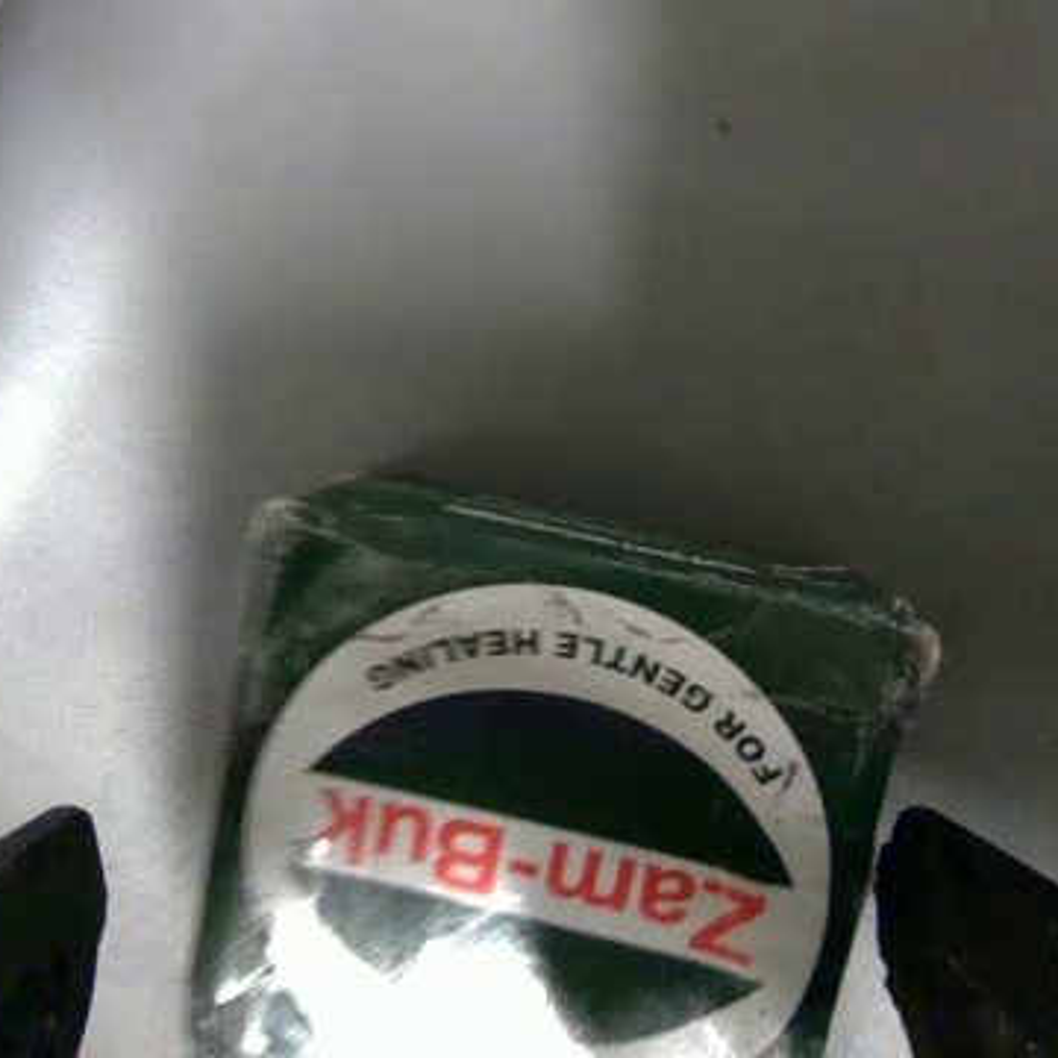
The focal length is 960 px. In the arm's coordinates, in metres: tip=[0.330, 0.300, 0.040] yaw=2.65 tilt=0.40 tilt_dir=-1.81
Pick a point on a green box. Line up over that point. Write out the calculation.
Green box: pixel (574, 709)
Spot straight below the gripper: (470, 867)
Error right in the picture ≈ 0.010 m
Error up in the picture ≈ 0.018 m
Picture right, in the arm's axes = (cos(yaw), sin(yaw)) = (cos(2.65), sin(2.65)) = (-0.882, 0.472)
Picture up, in the arm's axes = (-sin(yaw), cos(yaw)) = (-0.472, -0.882)
Move = error right · picture right + error up · picture up = 0.010 · (-0.882, 0.472) + 0.018 · (-0.472, -0.882) = (-0.017, -0.011) m
New position = tip + move = (0.330, 0.300) + (-0.017, -0.011) = (0.313, 0.289) m
Length of the move = √((-0.017)² + (-0.011)²) = 0.02025 m
Lined up before moving (within 0.02 m)? 0.02025 ≥ 0.02, so no
